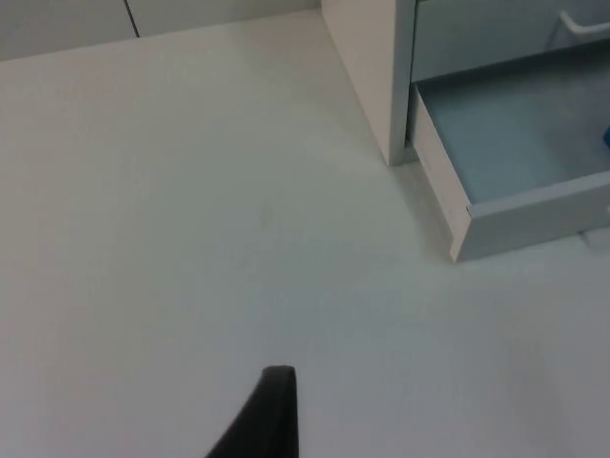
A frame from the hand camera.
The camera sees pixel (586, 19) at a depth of 502 mm.
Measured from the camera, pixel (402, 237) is 537 mm away.
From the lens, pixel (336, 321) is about 491 mm away.
